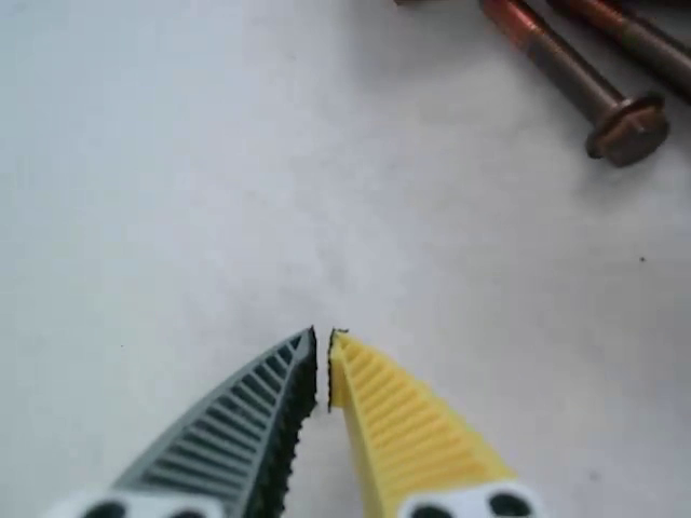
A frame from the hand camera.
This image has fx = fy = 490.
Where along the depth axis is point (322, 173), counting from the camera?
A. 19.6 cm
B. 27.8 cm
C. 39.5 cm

A.

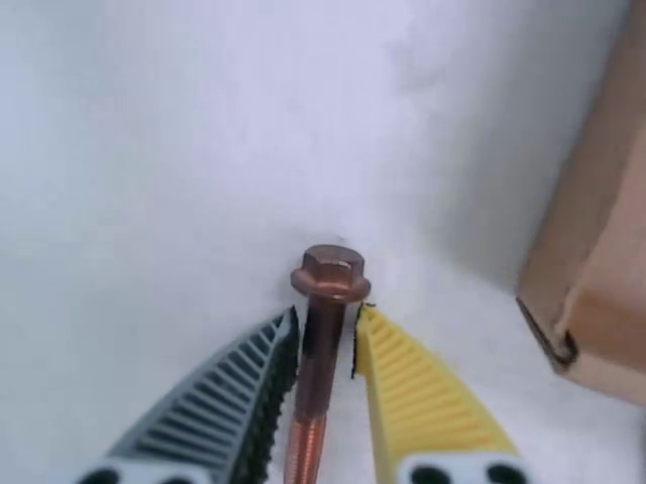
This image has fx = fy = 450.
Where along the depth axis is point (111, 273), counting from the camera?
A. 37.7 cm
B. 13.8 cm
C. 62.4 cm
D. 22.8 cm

B.

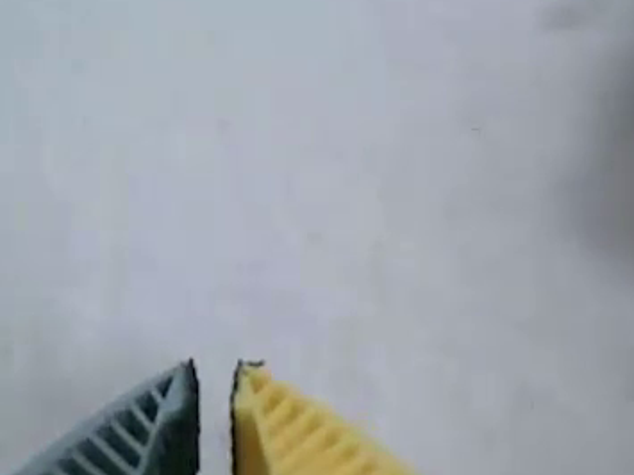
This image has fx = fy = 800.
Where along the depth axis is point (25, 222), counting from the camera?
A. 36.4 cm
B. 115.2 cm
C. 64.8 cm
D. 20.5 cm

D.

